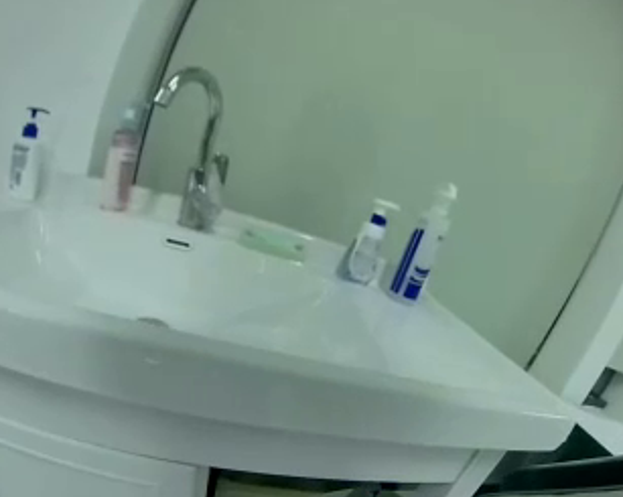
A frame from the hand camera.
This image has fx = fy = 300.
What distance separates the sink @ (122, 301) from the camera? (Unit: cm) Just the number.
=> 48.2
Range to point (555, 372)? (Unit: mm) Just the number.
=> 909
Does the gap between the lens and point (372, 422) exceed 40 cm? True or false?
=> False.
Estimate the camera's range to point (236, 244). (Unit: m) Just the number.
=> 0.556
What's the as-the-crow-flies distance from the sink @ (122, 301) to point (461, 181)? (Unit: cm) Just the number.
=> 88.0
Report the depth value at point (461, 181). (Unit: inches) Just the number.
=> 33.8
